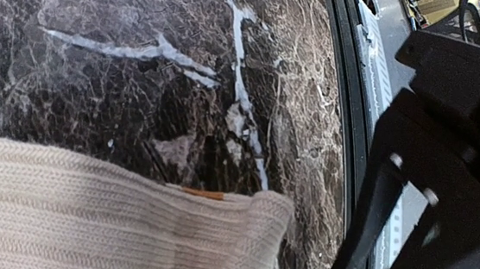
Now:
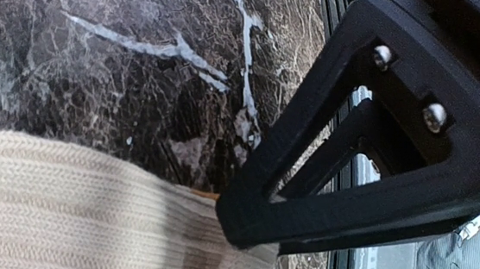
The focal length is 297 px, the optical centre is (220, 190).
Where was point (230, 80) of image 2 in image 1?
[219, 75]
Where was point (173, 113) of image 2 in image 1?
[157, 113]
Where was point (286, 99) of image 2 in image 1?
[286, 90]
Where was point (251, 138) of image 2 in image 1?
[246, 132]
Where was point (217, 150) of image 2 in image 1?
[206, 147]
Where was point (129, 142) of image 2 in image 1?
[110, 145]
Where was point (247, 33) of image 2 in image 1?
[238, 26]
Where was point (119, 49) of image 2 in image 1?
[97, 56]
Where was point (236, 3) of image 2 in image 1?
out of view
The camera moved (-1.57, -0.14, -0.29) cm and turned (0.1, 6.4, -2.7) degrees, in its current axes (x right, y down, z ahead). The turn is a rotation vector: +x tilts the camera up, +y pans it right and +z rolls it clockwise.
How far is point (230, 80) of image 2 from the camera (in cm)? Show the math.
Match in image 1: (219, 75)
Lens distortion: too large to triangulate
Estimated depth ≈ 12.3 cm
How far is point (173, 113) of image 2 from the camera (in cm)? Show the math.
Match in image 1: (157, 113)
Lens distortion: small
Corrected for the turn = (157, 113) rotated by (-0.1, -6.4, 2.7) degrees = (125, 107)
Shift in x = 125 - 173 = -48 px
Pixels from centre = 125 - 220 = -95 px
Depth = (focal length * move right - pixels from centre * move ahead) / shift = (297 * (-1.57) - (-95) * (-0.29)) / (-48) = (-466.29 - 27.55) / (-48) = -493.84 / (-48) = 10.3 cm
